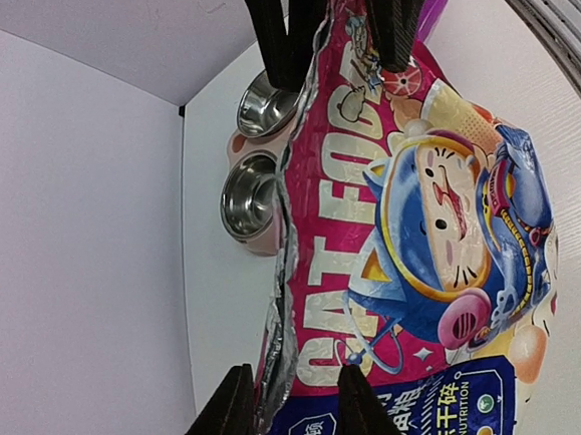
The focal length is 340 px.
Which way is the cat food pouch from the fingertips, left or right, and how far? Use centimeters. Count right as positive. 5.2
wrist cam: the cat food pouch above or below the jaws' center line, how far
Use centimeters. Positive means down. -0.4
How far ahead of your fingertips is the cat food pouch, counting only the way the gripper faces? Use centimeters. 5.2
